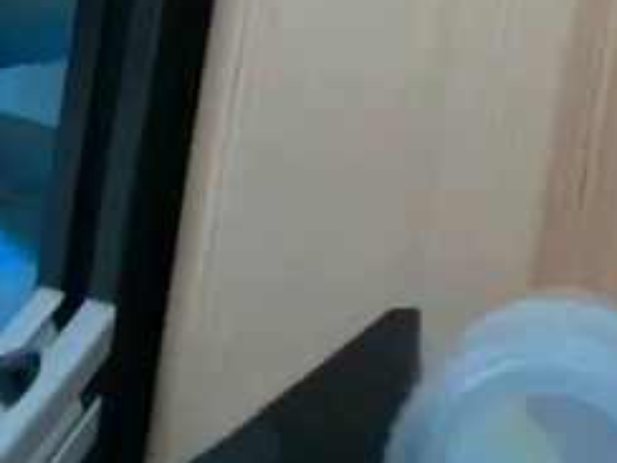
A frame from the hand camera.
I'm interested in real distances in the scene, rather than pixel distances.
Query: Tell me the distance between point (519, 352) and point (491, 421).
Result: 0.7 centimetres
Query: Which one's nearer, point (512, 39) or point (385, 388)?
Result: point (385, 388)
Query: Is the camera closer to point (236, 132) than to point (491, 421)? (Y/N)
Result: N
Query: Looking at this photo, what's the depth of point (132, 307)?
Result: 17.0 centimetres
Query: Find the difference in distance from the camera, point (163, 158) versus point (519, 352).
Result: 8.8 centimetres
